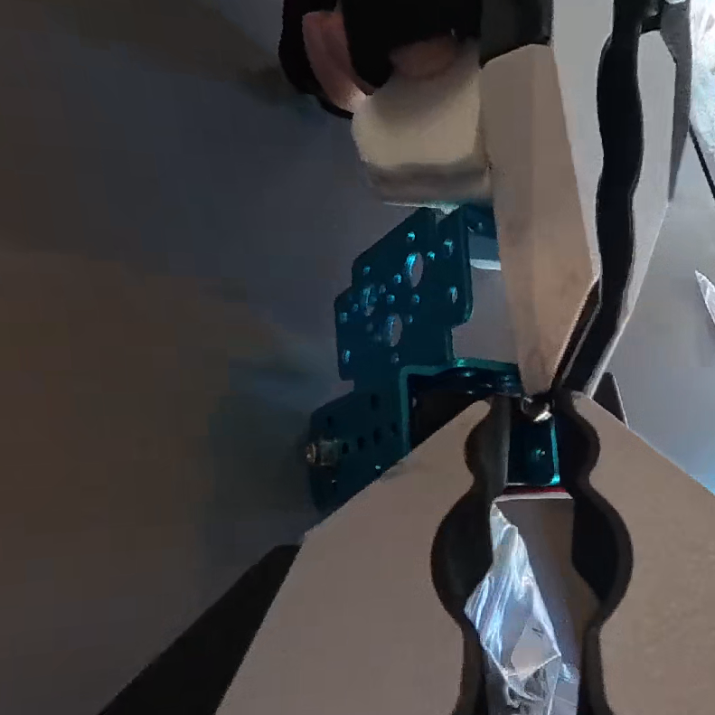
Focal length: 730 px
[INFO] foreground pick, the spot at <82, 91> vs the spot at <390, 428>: The spot at <390, 428>.
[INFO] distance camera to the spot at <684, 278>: 0.452 m.
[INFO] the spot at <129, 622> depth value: 0.137 m.
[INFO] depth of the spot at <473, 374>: 0.150 m.
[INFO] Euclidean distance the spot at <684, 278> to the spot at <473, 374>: 0.363 m.
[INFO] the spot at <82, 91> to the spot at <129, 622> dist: 0.121 m.
